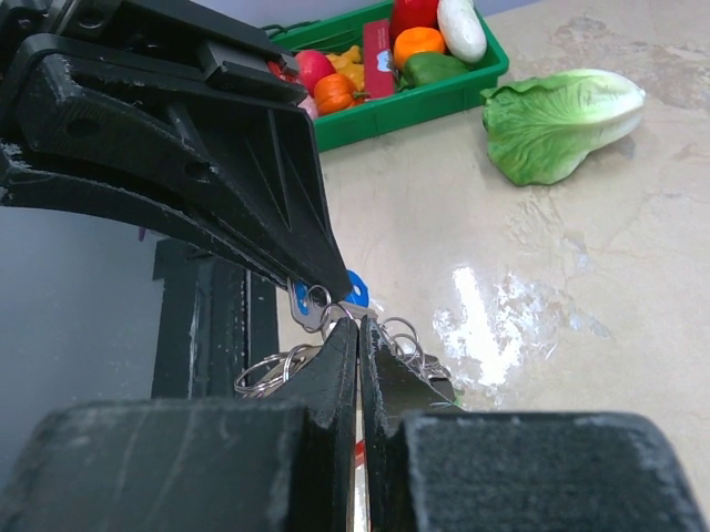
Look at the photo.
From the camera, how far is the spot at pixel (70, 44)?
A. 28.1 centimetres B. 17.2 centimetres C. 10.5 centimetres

C.

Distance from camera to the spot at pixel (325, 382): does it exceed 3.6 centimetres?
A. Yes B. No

A.

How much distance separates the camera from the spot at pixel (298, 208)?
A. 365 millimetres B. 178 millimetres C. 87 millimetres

B.

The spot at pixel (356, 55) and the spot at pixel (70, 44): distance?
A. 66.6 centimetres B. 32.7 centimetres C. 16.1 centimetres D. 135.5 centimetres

A.

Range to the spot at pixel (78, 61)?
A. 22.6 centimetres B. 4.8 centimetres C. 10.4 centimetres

C.

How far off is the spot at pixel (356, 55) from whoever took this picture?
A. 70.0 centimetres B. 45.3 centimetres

A.

